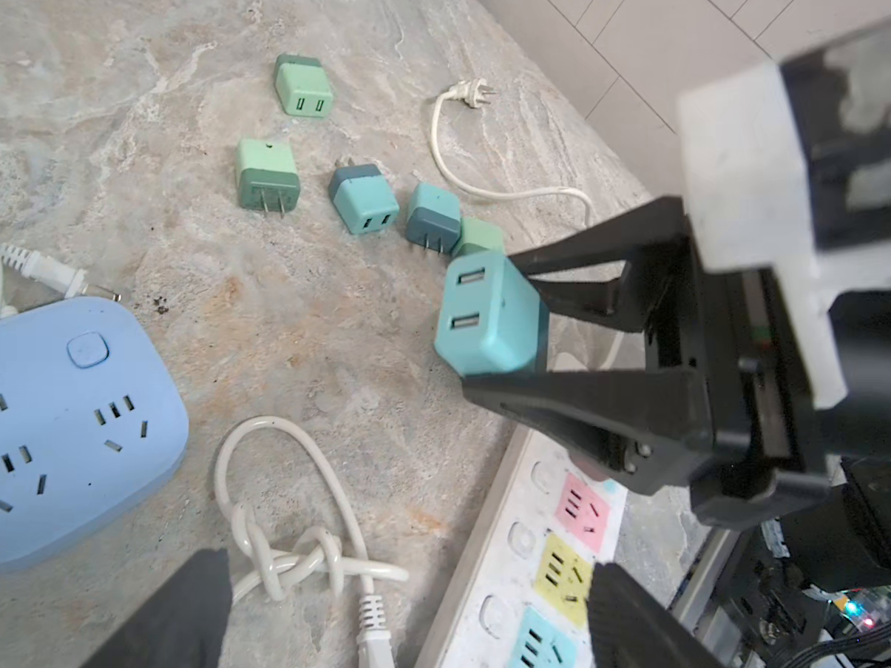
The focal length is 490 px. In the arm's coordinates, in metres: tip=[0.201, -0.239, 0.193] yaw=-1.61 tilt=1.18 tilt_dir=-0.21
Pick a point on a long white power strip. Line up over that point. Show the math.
Long white power strip: pixel (560, 569)
Spot straight below the gripper: (242, 662)
Gap right in the image ≈ 0.165 m
Gap up in the image ≈ 0.041 m
Image right, in the arm's axes = (cos(yaw), sin(yaw)) = (cos(-1.61), sin(-1.61)) = (-0.039, -0.999)
Image up, in the arm's axes = (-sin(yaw), cos(yaw)) = (0.999, -0.039)
Move = gap right · image right + gap up · image up = 0.165 · (-0.039, -0.999) + 0.041 · (0.999, -0.039) = (0.035, -0.166) m
New position = tip + move = (0.201, -0.239) + (0.035, -0.166) = (0.236, -0.405) m
Length of the move = √(0.035² + (-0.166)²) = 0.170 m
Lined up before the move (within 0.02 m)? 0.170 ≥ 0.02, so no
